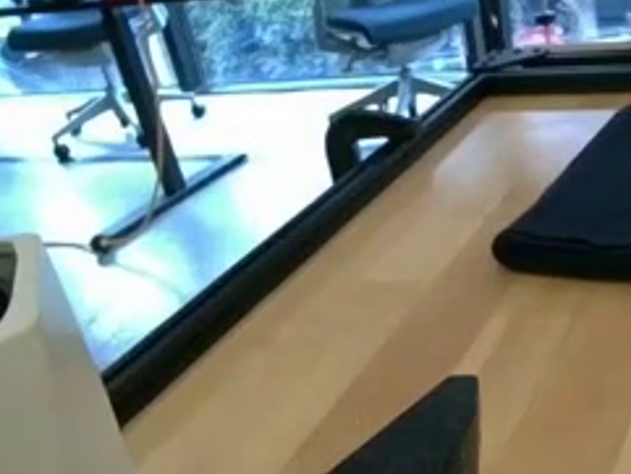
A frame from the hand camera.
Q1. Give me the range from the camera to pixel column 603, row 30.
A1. 2.86 m

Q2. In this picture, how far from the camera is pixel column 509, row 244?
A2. 0.47 m

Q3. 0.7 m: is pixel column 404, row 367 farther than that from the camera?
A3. No

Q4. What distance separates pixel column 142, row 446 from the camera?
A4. 0.41 m

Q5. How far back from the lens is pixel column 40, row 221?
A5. 3.15 m

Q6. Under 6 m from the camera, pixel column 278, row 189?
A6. Yes

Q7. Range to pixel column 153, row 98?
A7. 2.90 m

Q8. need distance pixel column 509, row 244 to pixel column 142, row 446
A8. 0.22 m

